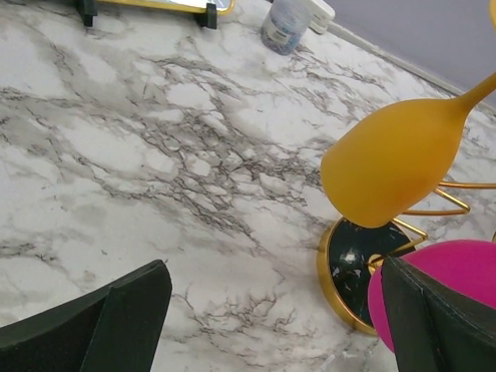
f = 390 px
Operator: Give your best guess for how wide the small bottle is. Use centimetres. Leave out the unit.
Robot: 5.7
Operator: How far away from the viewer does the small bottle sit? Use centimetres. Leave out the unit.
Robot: 54.3
